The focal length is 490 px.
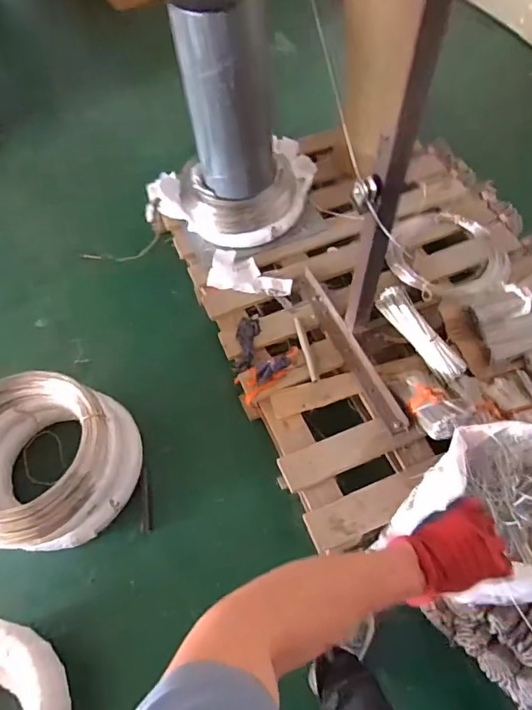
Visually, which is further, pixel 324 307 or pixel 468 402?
pixel 324 307

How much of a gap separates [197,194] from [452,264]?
86.9 cm

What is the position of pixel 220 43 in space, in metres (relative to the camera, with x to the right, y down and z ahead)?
(-0.112, -0.764, 1.203)

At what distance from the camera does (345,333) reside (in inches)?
56.74

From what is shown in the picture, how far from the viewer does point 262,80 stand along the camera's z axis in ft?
4.524

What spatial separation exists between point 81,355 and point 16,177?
41.29 inches

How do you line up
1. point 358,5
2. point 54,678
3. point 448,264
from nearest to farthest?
point 54,678 < point 358,5 < point 448,264

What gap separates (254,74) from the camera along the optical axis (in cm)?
136.4

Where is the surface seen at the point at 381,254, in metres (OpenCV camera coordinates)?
(0.270, -0.236, 1.149)

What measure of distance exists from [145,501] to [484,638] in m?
0.909

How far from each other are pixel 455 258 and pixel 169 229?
38.30 inches

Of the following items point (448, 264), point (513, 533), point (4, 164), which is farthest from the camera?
point (4, 164)

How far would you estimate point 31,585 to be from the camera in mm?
1282

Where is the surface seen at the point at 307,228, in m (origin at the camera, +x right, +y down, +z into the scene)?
(0.141, -0.426, 1.656)

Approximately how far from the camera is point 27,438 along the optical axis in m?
1.425

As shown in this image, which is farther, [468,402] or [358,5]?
[358,5]

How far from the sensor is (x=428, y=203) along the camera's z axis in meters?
1.808

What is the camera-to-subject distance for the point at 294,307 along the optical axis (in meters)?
1.520

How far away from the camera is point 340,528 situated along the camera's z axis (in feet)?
3.906

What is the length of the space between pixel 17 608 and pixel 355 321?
3.804 ft

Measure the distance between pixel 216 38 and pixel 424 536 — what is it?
3.943 ft

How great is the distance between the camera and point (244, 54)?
133.6cm
